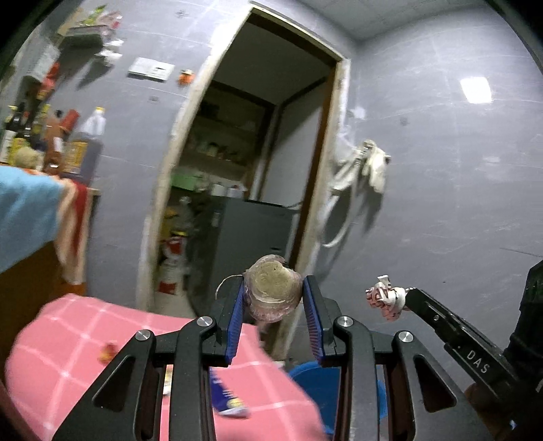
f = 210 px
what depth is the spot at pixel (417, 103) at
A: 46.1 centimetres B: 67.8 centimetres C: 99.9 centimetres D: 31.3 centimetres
B
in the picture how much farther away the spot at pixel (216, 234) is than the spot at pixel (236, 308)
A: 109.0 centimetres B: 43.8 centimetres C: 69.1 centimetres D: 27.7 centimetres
A
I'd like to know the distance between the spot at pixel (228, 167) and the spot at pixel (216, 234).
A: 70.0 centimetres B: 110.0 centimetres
B
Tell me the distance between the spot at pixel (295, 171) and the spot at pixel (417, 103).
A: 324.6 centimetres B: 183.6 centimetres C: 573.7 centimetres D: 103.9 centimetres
D
